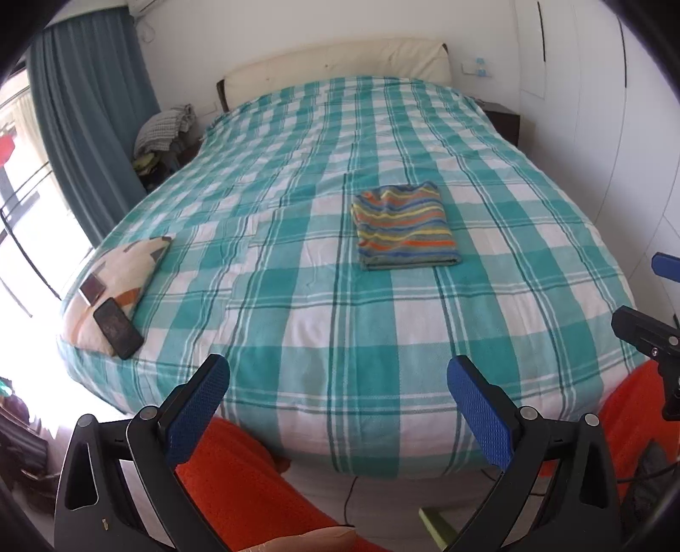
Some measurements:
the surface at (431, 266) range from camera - 44.0 centimetres
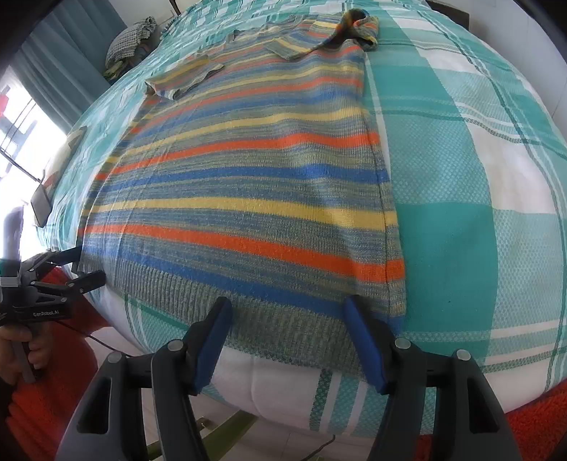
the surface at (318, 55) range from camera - 19.6 centimetres
